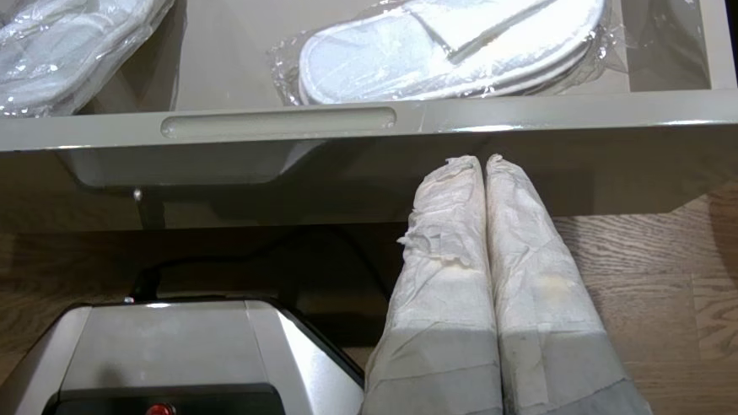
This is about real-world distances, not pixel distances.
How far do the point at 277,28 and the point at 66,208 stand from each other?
9.61 inches

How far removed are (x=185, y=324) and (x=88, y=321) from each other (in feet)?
0.380

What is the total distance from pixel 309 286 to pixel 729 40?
2.237ft

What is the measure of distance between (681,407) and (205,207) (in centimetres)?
69.7

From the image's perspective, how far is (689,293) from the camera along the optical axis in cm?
74.2

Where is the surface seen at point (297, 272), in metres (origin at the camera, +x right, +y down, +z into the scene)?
(-0.109, 0.103, 0.873)

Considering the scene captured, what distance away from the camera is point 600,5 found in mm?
423

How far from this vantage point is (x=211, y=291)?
2.929ft

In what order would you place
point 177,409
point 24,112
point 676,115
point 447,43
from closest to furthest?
point 676,115 → point 24,112 → point 447,43 → point 177,409

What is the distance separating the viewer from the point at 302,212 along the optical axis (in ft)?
1.347

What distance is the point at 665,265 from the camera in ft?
2.486

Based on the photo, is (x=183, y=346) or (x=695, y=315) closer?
(x=183, y=346)

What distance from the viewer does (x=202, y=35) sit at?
0.546 m

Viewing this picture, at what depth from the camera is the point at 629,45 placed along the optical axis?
440mm

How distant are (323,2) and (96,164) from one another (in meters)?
0.291

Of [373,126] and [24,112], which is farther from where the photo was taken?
[24,112]

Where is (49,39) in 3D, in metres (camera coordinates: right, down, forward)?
(-0.224, -0.119, 0.412)

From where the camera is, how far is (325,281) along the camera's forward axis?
861mm

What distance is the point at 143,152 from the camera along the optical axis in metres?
0.299

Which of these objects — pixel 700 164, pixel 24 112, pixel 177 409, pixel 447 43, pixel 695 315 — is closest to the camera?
pixel 700 164

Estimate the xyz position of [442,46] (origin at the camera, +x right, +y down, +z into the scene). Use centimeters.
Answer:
(6.2, -13.3, 44.6)

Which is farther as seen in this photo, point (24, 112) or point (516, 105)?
point (24, 112)

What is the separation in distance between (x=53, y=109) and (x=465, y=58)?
0.294 meters
